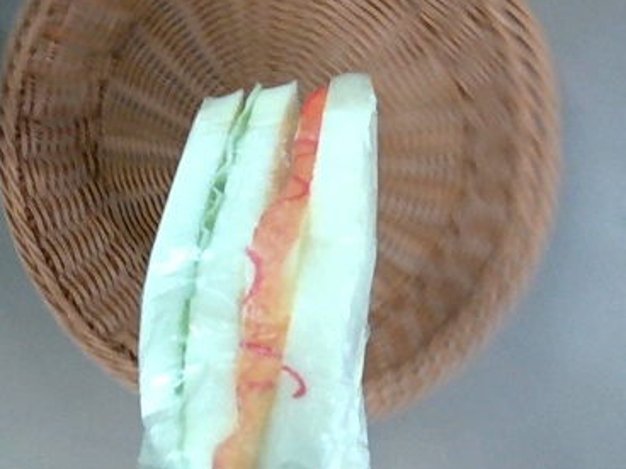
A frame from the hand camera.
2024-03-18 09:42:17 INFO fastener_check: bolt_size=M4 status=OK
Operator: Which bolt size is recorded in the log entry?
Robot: The recorded bolt size is M4.
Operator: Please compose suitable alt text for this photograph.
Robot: A wrapped sandwich in front of a round woven basket on a grey surface.
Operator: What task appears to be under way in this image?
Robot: It appears that a wrapped sandwich is being placed into or taken out of a woven basket.
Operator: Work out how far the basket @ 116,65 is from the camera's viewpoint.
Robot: That's 38 cm.
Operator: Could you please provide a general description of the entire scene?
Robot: A wrapped sandwich with pale bread, a green leafy layer and an orange-red filling is seen close to the camera. Behind it is a round, brown woven basket resting on a plain grey surface.
